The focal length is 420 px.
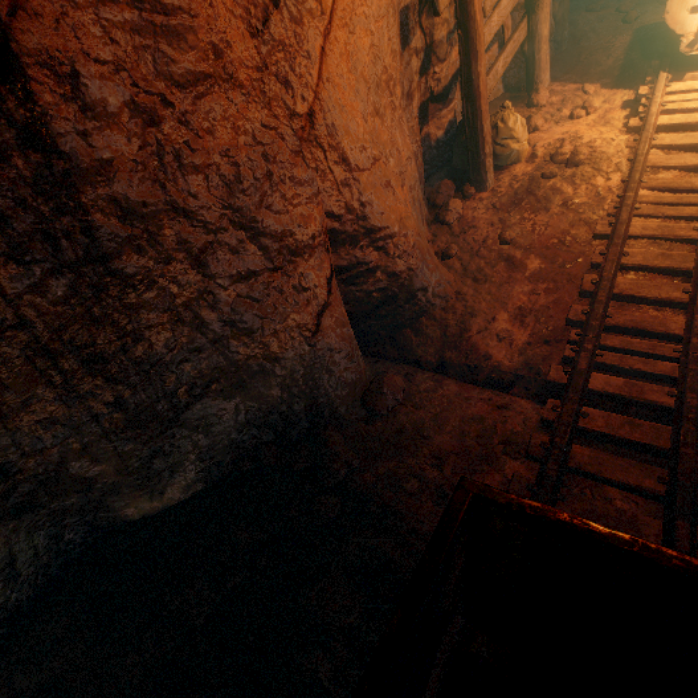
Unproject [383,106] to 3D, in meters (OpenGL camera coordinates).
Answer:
(0.33, 2.37, -4.23)

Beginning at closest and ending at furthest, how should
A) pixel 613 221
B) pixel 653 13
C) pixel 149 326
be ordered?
pixel 149 326, pixel 613 221, pixel 653 13

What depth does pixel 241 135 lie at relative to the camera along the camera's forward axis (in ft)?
9.18

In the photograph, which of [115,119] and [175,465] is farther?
[175,465]

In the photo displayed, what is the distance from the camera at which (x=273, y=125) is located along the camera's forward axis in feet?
9.66

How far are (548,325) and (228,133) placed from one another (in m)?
3.26

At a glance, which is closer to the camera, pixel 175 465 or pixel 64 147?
pixel 64 147

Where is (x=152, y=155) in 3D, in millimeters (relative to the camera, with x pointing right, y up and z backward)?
(-1102, 1082, -2391)

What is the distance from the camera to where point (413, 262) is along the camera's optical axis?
435cm

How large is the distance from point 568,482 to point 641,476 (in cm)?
45

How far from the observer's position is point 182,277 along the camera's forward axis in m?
2.81

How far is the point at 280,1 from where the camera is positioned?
2753 millimetres

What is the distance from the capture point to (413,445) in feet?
11.2

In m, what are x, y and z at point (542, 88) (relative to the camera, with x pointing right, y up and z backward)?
(2.96, 3.99, -6.67)

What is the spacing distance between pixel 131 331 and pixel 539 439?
2964mm

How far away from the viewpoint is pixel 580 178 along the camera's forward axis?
515cm

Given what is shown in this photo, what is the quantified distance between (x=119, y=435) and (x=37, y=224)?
1.37m

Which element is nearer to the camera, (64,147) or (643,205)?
(64,147)

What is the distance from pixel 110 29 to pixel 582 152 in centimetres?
521

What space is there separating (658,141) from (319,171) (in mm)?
4399

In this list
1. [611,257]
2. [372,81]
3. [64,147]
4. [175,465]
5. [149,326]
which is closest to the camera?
[64,147]

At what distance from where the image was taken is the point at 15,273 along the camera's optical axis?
2.08 m

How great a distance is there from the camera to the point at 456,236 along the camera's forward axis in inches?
211
